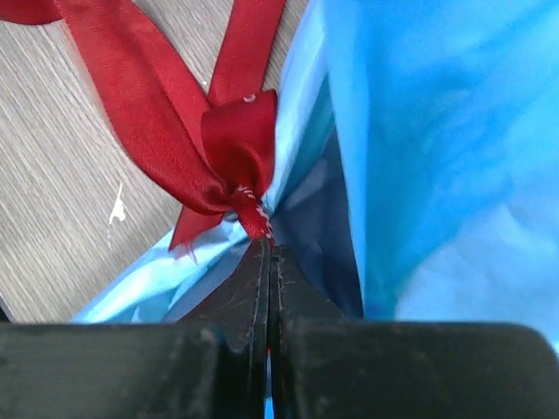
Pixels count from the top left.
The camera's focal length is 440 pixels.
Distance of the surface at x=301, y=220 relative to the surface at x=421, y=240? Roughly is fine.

5 centimetres

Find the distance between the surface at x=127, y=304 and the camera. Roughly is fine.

17 centimetres

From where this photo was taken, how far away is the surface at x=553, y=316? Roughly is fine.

15 centimetres

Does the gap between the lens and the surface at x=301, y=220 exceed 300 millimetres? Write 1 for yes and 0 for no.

0

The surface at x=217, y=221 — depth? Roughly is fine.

17 centimetres

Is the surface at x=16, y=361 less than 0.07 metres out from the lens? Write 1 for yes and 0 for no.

1

